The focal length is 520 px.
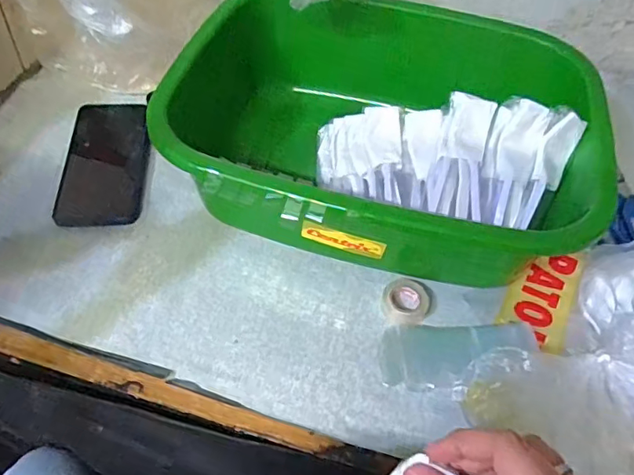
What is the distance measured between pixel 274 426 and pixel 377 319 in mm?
129

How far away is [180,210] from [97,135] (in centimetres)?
15.1

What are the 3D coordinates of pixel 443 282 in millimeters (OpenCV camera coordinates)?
(118, 42, 488)

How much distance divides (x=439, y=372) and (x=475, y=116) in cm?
23.2

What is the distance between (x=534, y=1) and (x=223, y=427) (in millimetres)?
665

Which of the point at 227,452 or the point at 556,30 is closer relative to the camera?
the point at 227,452

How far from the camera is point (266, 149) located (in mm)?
571

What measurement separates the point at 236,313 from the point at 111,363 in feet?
0.36

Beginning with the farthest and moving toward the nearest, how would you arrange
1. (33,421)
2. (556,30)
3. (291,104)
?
(556,30), (291,104), (33,421)

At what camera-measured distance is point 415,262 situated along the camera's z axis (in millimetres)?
485

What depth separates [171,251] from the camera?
49.1 centimetres

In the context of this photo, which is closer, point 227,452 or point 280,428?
point 280,428

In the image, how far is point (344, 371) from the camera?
431 mm

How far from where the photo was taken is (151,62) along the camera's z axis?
59.9cm

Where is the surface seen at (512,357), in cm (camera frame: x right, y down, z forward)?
(14.5, 8.9, 38.7)

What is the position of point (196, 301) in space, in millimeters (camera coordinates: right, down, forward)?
(-108, 57, 463)

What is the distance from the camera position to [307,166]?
0.60m

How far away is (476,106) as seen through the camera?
0.48 m

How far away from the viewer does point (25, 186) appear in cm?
53.3

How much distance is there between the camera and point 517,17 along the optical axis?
2.367 feet

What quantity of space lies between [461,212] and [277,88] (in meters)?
0.27

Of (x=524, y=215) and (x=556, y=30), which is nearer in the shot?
(x=524, y=215)

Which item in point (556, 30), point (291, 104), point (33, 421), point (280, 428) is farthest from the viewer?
point (556, 30)
